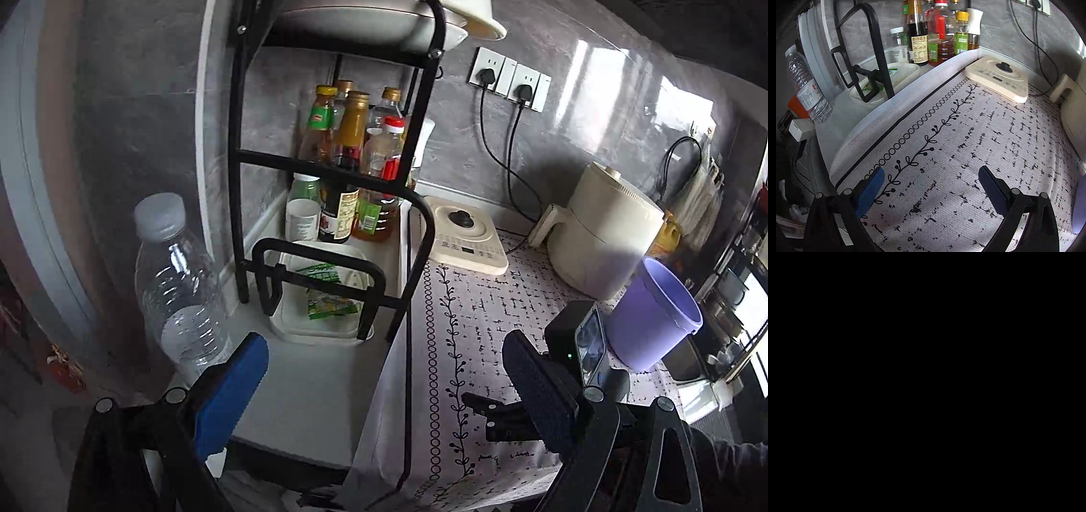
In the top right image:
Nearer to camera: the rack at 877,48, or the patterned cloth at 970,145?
rack
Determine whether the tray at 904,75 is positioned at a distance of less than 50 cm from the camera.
Yes
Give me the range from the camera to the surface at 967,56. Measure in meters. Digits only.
0.319
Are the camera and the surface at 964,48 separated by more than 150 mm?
Yes
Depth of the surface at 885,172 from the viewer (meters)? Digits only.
0.148
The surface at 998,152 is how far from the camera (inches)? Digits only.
6.3
